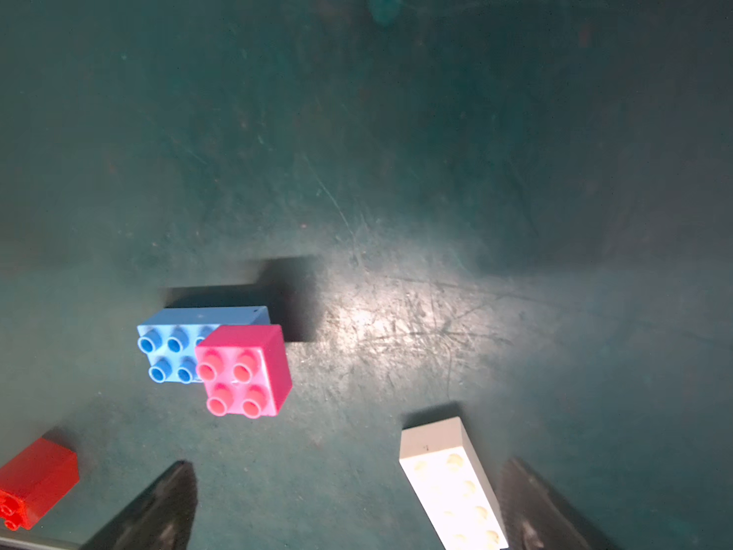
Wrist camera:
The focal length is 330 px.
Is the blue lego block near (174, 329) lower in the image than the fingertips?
no
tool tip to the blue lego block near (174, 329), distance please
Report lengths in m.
0.112
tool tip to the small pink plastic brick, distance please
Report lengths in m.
0.063
